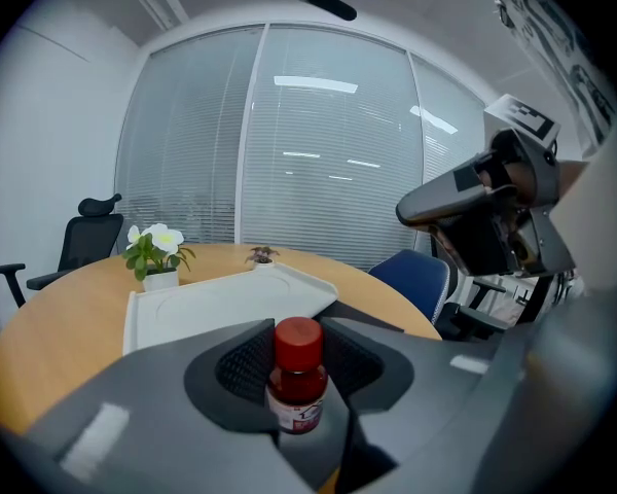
From the camera's viewpoint, the closer of the small bottle at pixel column 299, row 379 and the spot at pixel column 285, row 115 is the small bottle at pixel column 299, row 379.
Relative to the camera, the spot at pixel column 289, row 147 sits at a depth of 76 centimeters.
The spot at pixel column 291, row 259 is at a depth of 63 centimeters.
For the spot at pixel column 407, row 307 versus the spot at pixel column 404, row 148, closer to the camera is the spot at pixel column 407, row 307.
The spot at pixel column 390, row 161 sits 82 centimeters from the camera.
The direct distance between the small bottle at pixel column 299, row 379 and the spot at pixel column 285, row 115 works out to 104 centimeters.
The spot at pixel column 404, row 132 has a depth from the camera of 79 centimeters.
